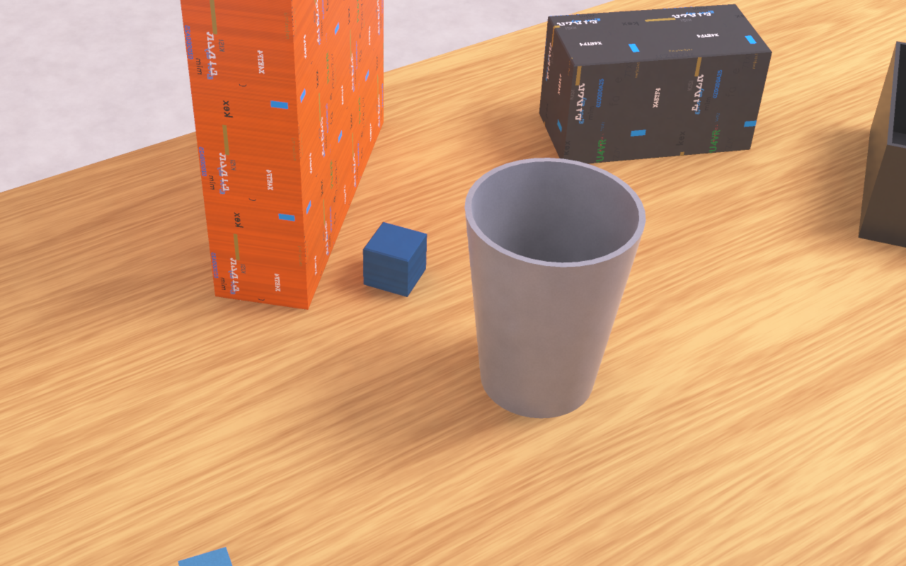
[request] How much farther away does point (559,106) sit than the cube at (394,259) in m?
[reply] 0.11 m.
[request] If I drew a straight line from point (42,549) to the cube at (394,259), how long would it be in m?
[reply] 0.23 m.
[request] What's the distance to point (524,210) from the camera position in m?
[reply] 0.62 m.
[request] Between point (241,254) and the cup at (543,301), which is further from where the shot was taken?
[reply] Point (241,254).
